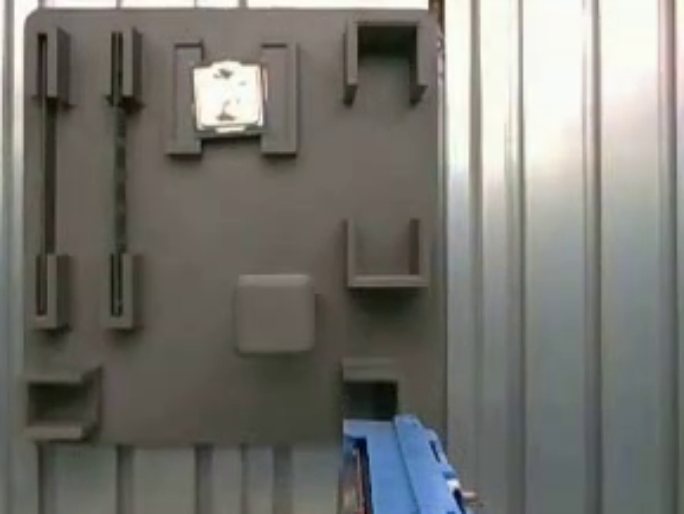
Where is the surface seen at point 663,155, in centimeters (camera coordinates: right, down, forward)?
(16.6, -5.3, 48.2)

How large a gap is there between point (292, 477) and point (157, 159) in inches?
6.82

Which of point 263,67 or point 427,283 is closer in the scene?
point 427,283

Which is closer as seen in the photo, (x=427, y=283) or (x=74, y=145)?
(x=427, y=283)

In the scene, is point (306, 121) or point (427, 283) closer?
point (427, 283)

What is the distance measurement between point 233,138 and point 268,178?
2.7cm

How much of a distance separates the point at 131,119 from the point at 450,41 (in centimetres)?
16.6

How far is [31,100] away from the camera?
45.9 cm

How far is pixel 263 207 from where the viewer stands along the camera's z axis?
467mm

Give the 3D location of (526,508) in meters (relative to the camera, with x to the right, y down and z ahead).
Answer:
(0.094, 0.128, 0.476)

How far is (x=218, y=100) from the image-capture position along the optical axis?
0.457 meters

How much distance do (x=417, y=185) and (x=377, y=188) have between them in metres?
0.020

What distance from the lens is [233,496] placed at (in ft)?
1.554

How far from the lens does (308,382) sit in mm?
468

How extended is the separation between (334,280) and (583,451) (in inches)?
6.10

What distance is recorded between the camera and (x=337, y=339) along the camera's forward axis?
46.9 centimetres

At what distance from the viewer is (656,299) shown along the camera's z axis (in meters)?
0.480

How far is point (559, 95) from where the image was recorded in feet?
1.579

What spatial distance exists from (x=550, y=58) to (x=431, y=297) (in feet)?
0.452

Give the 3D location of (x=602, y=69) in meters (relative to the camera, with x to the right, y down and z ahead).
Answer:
(0.134, -0.096, 0.482)

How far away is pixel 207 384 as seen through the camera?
0.467 metres
